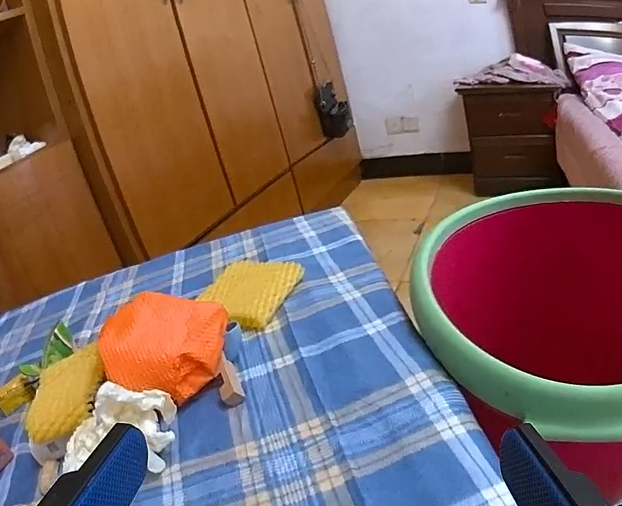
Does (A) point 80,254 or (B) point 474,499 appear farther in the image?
(A) point 80,254

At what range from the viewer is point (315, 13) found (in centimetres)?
184.7

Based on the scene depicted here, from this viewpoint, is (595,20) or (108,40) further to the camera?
(595,20)

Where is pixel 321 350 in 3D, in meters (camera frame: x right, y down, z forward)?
(0.007, 0.065, 0.277)

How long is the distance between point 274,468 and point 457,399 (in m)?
0.106

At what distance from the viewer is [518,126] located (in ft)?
5.254

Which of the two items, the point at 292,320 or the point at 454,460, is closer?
the point at 454,460

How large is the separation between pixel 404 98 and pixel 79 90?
5.546 ft

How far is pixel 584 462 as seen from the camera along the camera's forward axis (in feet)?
0.628

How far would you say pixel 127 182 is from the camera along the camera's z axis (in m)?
0.947

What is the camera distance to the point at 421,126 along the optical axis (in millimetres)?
2132

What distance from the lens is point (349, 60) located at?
2095 millimetres

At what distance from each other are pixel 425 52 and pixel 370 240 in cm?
106.1

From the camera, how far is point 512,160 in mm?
1683

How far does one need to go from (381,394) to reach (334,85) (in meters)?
2.004

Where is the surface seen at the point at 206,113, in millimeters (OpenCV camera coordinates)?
(-314, -427, 1197)

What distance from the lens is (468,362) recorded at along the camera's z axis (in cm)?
21.5

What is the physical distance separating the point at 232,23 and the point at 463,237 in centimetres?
130.2

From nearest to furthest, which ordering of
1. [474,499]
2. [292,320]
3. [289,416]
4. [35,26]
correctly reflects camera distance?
1. [474,499]
2. [289,416]
3. [292,320]
4. [35,26]

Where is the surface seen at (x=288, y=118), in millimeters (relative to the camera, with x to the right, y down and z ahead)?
(-91, -539, 1625)

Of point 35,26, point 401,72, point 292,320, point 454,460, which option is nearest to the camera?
point 454,460

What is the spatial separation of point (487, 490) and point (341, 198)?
2004 millimetres

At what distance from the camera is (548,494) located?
0.226ft
